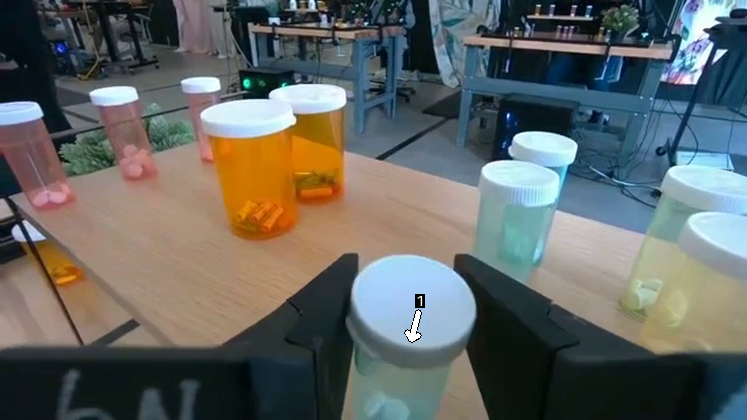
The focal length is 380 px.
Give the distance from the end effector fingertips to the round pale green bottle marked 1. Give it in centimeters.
3.4

